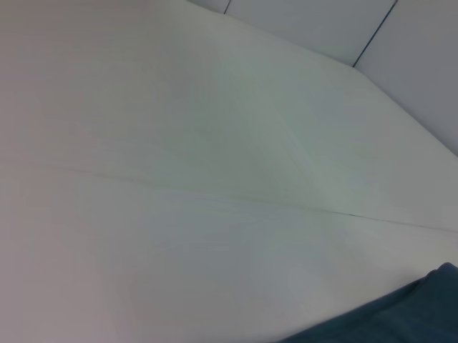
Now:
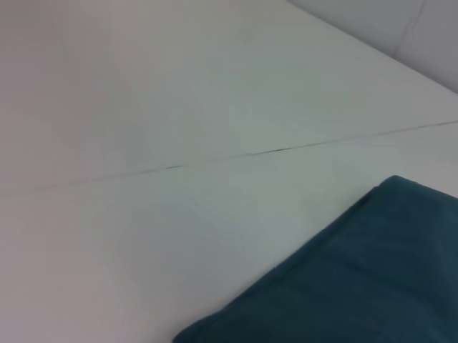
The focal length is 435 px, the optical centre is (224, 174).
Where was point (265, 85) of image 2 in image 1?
[345, 152]
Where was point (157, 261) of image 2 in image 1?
[233, 277]
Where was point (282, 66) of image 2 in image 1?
[362, 139]
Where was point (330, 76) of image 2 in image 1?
[406, 163]
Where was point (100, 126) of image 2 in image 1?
[199, 143]
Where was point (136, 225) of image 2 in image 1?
[219, 239]
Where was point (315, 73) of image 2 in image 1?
[392, 156]
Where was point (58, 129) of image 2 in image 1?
[165, 136]
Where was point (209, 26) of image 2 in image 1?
[301, 85]
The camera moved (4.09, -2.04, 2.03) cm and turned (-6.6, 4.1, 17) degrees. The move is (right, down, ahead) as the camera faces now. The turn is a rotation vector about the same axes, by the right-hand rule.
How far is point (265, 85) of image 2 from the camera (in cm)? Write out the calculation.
In image 1: (345, 152)
Lens distortion: small
Without the rotation = (345, 152) rotated by (6.6, -4.1, -17) degrees = (295, 73)
Parallax in x = 295 − 265 = 30 px
Pixels from centre = 295 − 224 = 71 px
Depth = (focal length × move right − pixels from centre × move ahead) / parallax = (435 × 4.09 − 71 × 2.03) / 30 = (1779.15 − 144.13) / 30 = 1635.02 / 30 = 54.5 cm
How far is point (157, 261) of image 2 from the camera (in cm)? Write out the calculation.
In image 1: (233, 277)
Lens distortion: small
Without the rotation = (233, 277) rotated by (6.6, -4.1, -17) degrees = (224, 223)
Parallax in x = 224 − 157 = 67 px
Pixels from centre = 224 − 224 = 0 px
Depth = (focal length × move right − pixels from centre × move ahead) / parallax = (435 × 4.09 − 0 × 2.03) / 67 = (1779.15 − 0) / 67 = 1779.15 / 67 = 26.6 cm
